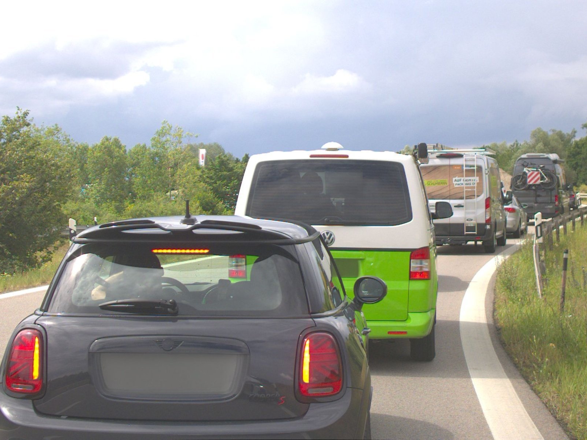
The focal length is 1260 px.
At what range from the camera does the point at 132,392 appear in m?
5.36

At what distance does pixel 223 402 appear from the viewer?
521 centimetres

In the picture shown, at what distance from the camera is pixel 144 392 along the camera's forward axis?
528 centimetres

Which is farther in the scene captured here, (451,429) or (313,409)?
(451,429)

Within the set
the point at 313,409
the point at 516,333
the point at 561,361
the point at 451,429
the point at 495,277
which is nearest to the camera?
the point at 313,409

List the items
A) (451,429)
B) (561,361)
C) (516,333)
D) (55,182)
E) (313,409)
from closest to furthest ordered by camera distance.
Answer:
(313,409) < (451,429) < (561,361) < (516,333) < (55,182)

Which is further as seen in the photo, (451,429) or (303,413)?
(451,429)

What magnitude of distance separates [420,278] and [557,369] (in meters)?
1.37

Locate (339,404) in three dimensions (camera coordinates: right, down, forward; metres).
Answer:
(0.19, 0.78, 5.35)

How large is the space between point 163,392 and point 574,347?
307 inches

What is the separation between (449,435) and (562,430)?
0.84 meters

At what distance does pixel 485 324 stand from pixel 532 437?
697cm

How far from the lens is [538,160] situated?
50039mm

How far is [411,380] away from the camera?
1066 cm

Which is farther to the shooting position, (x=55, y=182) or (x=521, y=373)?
(x=55, y=182)

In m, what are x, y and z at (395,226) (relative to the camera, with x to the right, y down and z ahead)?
(0.88, 0.06, 10.85)

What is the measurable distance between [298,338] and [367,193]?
18.9ft

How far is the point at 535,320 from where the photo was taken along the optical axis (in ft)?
47.0

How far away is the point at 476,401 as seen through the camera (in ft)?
31.2

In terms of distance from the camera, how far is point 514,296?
18.3 meters

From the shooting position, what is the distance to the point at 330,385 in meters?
5.29

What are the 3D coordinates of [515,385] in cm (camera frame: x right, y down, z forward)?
(181, 135, 1029)

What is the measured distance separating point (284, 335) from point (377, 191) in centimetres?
786
